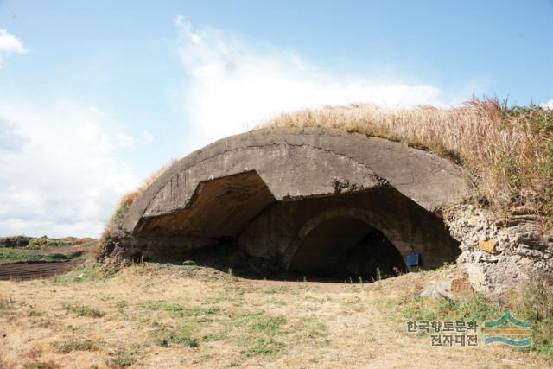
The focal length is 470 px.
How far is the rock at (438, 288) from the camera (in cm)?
546.7
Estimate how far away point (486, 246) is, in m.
5.238
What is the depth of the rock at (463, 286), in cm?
539.1
